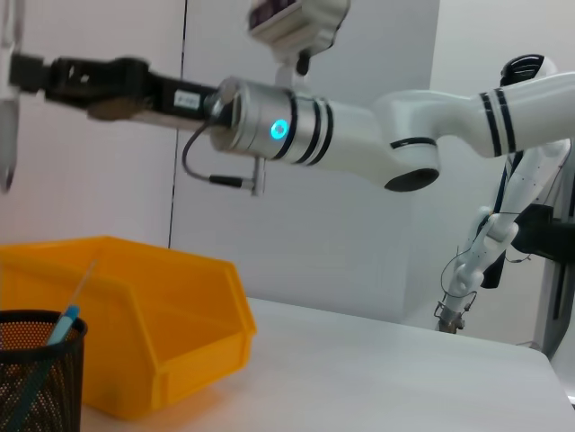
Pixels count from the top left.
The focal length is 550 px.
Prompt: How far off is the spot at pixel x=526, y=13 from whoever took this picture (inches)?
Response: Around 94.7 inches

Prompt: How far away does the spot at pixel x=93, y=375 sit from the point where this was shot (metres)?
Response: Around 0.457 metres

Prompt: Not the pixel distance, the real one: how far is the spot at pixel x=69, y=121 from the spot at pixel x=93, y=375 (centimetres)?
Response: Around 32.7 centimetres

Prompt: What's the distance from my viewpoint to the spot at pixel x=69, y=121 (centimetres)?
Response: Around 65.1 centimetres

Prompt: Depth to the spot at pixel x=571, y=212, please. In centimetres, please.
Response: Around 196.3 centimetres

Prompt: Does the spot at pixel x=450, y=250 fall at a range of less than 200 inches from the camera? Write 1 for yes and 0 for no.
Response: 1

